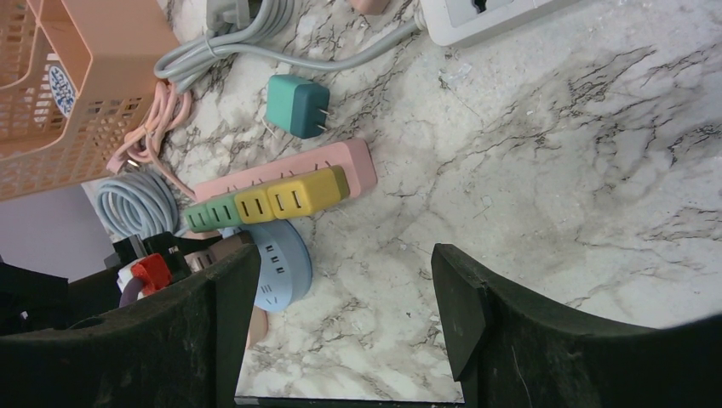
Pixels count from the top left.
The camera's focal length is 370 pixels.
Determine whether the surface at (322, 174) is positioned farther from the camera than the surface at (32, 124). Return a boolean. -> False
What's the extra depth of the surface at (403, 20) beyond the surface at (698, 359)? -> 8.1 inches behind.
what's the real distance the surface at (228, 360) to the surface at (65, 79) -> Around 17.3 inches.
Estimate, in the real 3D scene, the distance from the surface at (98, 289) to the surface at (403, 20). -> My estimate is 10.8 inches.
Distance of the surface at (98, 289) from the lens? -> Approximately 9.7 inches.
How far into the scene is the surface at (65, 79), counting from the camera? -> 15.6 inches, roughly.
